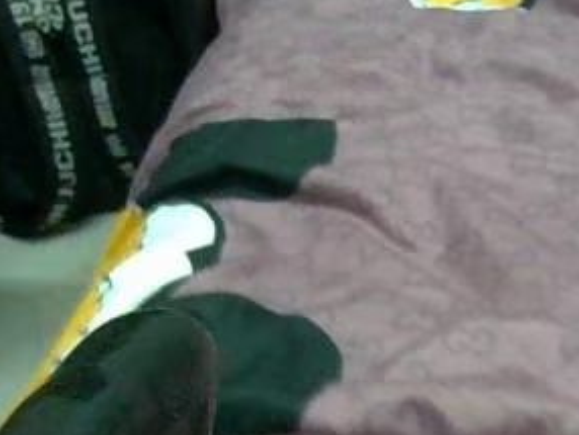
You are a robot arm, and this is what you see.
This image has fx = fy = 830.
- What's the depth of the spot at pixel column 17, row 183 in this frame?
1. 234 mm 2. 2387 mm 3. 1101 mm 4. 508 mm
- 3
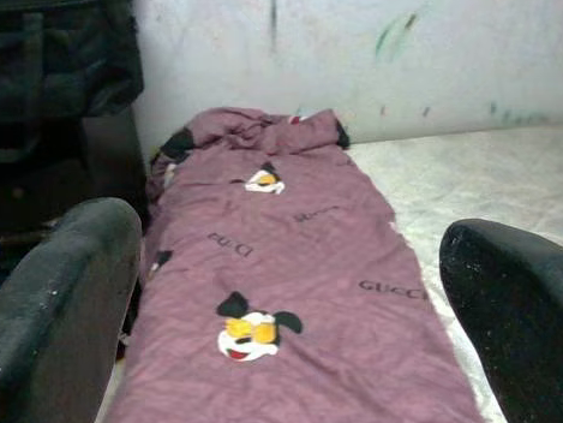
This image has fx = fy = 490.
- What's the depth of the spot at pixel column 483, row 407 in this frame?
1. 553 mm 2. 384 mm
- 1
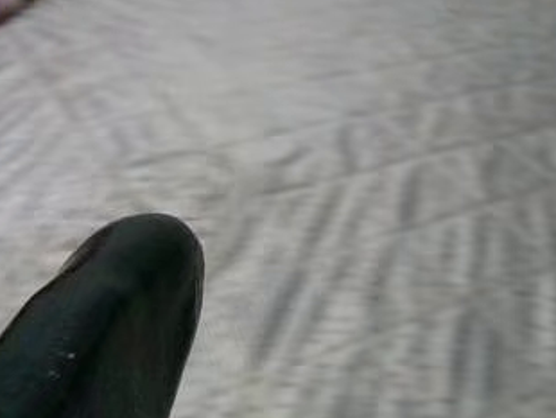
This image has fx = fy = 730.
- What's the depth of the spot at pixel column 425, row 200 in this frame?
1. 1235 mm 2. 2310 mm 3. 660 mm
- 3
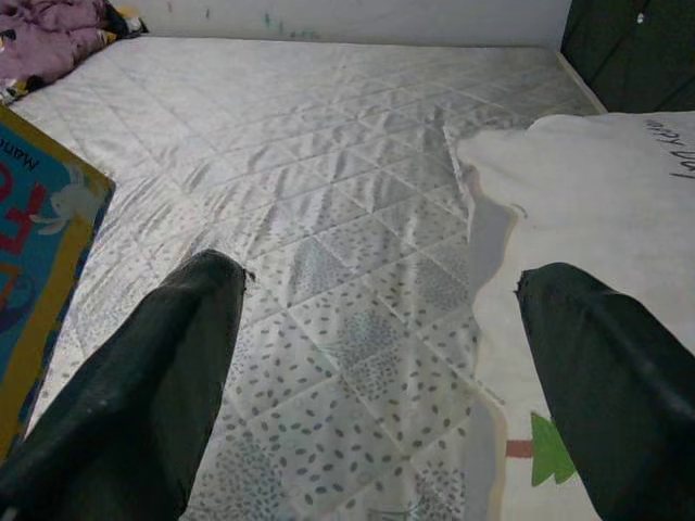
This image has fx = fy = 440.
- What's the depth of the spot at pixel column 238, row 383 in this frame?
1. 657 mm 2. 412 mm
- 2
